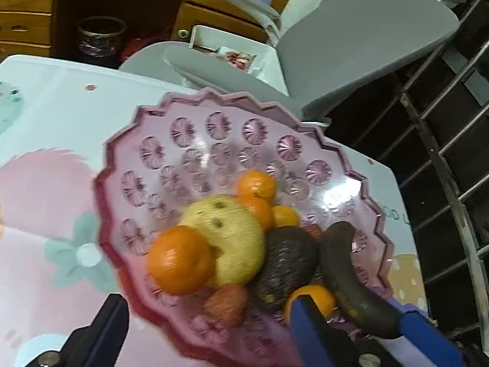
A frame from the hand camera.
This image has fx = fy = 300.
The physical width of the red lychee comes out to 3.1 centimeters.
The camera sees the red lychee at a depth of 19.7 centimeters.
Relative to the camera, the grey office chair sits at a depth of 45.9 centimeters.
